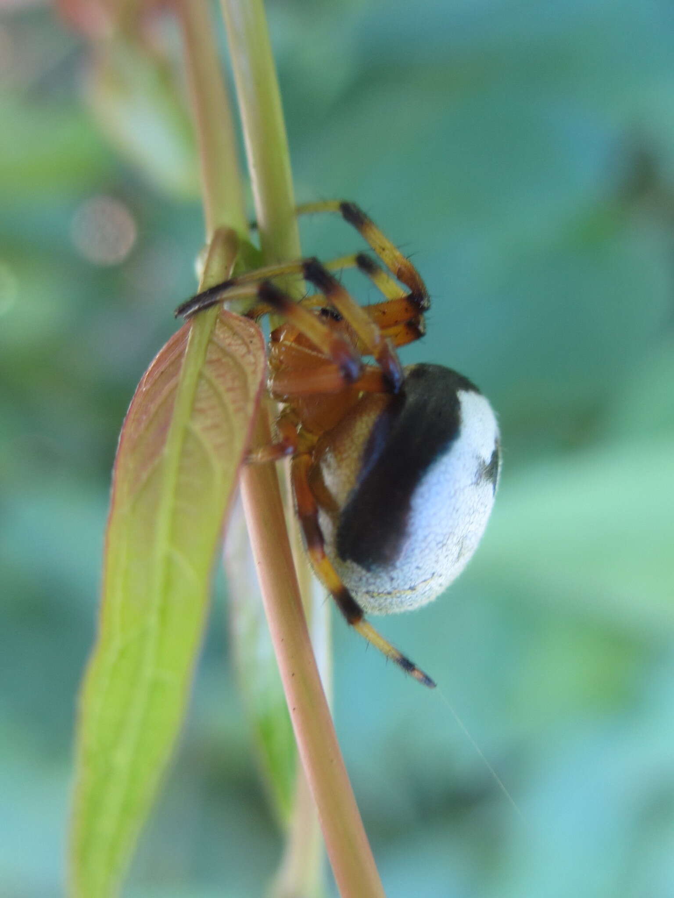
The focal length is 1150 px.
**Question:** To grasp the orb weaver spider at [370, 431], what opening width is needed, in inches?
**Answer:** ~0.4 inches

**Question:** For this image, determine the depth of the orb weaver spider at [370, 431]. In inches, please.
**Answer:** ~2.0 inches

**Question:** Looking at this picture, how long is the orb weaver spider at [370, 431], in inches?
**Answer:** ~0.9 inches

